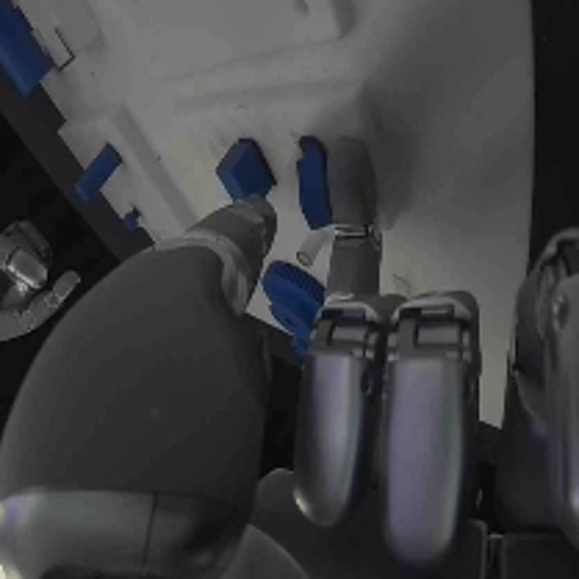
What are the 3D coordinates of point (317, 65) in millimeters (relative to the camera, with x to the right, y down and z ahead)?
(10, -61, 118)

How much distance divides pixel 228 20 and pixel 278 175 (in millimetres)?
62

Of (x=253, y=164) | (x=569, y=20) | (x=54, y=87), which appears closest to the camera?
(x=569, y=20)

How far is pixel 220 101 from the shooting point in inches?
6.11

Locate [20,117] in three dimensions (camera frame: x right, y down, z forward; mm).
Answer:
(-430, -212, 475)

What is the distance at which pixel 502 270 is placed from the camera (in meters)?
0.133

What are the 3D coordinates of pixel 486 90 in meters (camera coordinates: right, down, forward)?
(0.055, -0.044, 0.089)

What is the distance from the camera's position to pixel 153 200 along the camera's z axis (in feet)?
0.905

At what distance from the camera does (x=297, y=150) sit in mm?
144

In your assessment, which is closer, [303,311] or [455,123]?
[455,123]

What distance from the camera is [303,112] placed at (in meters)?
0.126

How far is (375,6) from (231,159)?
0.083 metres

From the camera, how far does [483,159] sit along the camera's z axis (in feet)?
0.347

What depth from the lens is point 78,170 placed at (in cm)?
44.0

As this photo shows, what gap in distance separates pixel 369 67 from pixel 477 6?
0.039 meters

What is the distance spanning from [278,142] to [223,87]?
0.036 m

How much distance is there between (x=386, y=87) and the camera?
10.9 centimetres

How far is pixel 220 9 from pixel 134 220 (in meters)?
0.240

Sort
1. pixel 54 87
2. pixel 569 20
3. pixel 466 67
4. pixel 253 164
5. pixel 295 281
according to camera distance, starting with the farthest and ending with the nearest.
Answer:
pixel 54 87
pixel 295 281
pixel 253 164
pixel 466 67
pixel 569 20

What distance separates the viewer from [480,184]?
11.3 cm

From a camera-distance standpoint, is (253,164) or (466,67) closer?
(466,67)
